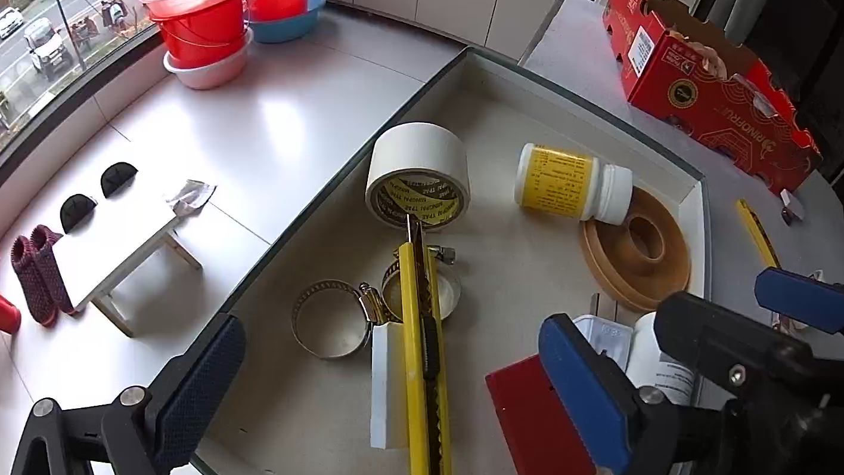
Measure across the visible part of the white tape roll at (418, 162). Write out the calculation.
Real size ~ 4.3 cm
Edge pixels: (368, 175), (467, 175)
Size in the image = 467 - 368 = 99 px
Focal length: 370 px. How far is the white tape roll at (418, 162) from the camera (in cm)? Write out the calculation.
Distance = focal length * real size / size in the image = 370 * 4.3 / 99 = 16.1 cm
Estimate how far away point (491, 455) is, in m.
0.13
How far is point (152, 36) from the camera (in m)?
0.97
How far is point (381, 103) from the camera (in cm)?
106.8
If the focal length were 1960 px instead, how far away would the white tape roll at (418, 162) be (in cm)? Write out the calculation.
Distance = focal length * real size / size in the image = 1960 * 4.3 / 99 = 85.1 cm
